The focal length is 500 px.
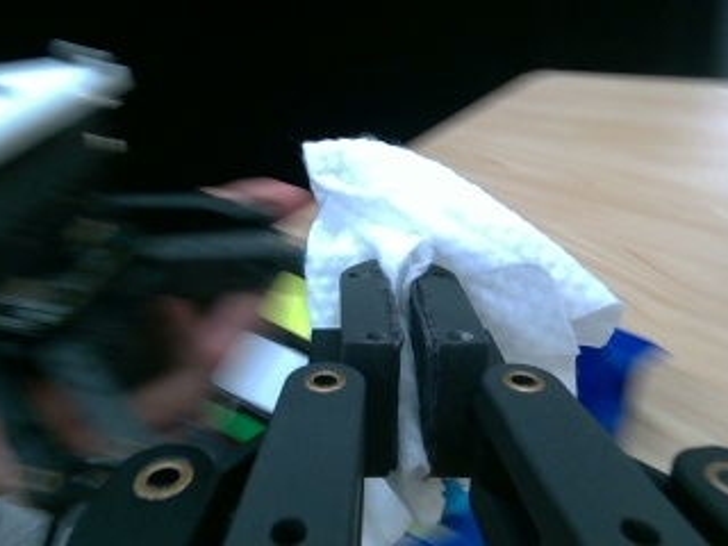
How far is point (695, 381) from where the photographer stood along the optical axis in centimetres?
23.7

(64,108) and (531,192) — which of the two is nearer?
(64,108)

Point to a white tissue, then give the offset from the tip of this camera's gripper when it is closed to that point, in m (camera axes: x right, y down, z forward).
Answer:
[465,242], offset (0.015, -0.013, -0.006)

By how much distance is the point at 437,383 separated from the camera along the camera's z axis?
0.249ft

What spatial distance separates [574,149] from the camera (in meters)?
0.439

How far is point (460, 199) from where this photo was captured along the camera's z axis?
0.113m

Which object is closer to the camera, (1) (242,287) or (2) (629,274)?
(1) (242,287)

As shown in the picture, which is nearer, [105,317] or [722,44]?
[105,317]

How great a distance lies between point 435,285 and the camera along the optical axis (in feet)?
0.310

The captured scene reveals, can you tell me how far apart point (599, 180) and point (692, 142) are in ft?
0.263

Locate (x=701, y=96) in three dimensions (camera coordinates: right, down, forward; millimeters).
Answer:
(301, -157, 444)

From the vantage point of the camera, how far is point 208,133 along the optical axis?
96.2 centimetres

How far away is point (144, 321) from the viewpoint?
0.168 metres

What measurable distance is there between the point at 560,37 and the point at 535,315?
138.5 cm

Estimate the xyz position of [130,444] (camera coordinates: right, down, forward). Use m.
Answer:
(-0.056, 0.041, 0.117)

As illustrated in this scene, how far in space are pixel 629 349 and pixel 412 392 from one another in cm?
17.1

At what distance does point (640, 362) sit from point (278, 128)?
93.9 cm

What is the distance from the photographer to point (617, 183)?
1.244 feet
